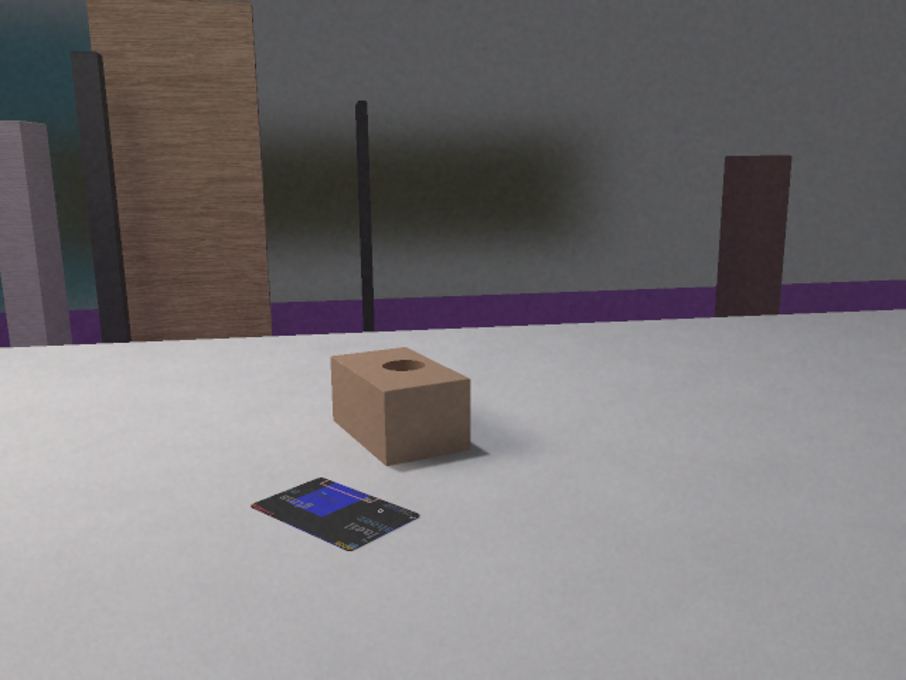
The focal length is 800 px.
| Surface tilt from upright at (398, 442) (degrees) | 0 |
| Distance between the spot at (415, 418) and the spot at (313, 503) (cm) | 9.2 |
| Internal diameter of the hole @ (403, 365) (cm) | 3.1 |
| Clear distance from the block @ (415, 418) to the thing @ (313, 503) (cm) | 3.9 |
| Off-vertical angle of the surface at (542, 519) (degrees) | 90 |
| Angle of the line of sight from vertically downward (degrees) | 77 |
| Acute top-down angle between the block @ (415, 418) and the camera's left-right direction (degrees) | 63 |
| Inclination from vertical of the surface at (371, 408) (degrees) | 0 |
